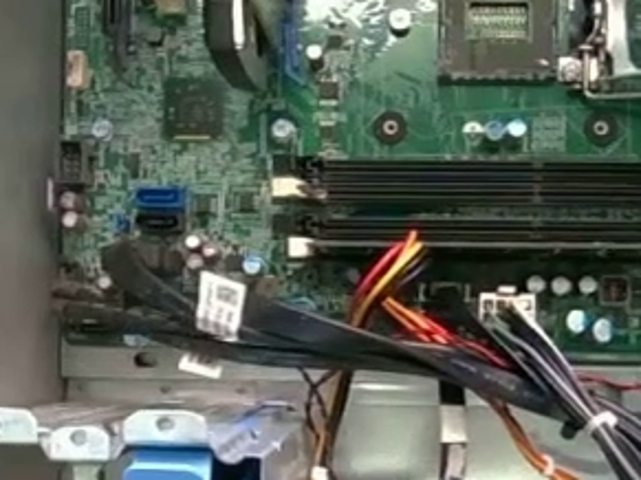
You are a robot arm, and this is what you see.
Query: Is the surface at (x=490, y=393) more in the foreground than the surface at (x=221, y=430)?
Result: Nope.
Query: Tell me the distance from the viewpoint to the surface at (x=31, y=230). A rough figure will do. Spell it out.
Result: Thirty centimetres.
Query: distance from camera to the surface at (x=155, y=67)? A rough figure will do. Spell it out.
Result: Thirty-three centimetres.
